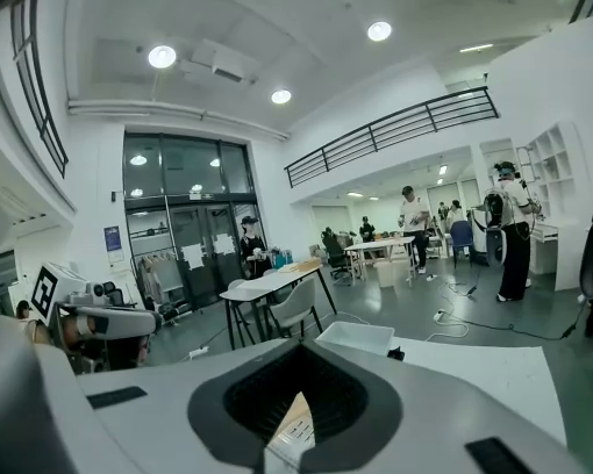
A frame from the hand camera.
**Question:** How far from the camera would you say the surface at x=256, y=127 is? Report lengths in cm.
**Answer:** 538.2

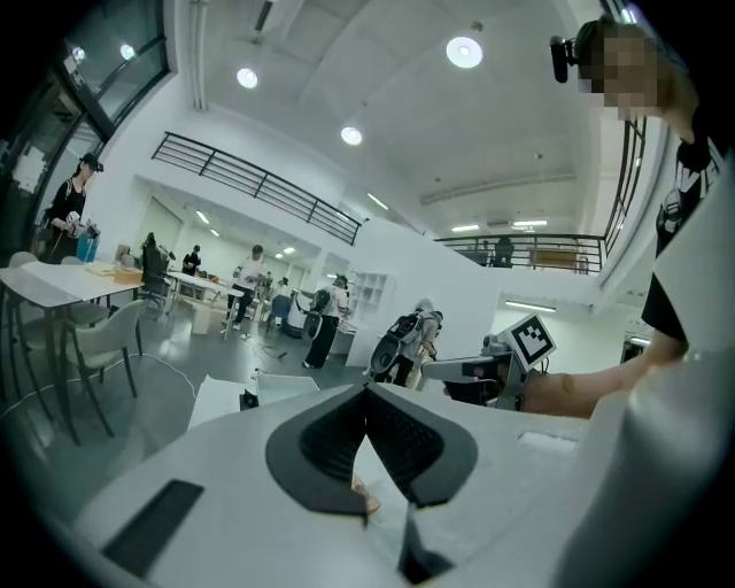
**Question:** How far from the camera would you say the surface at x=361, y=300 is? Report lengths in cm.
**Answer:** 394.6

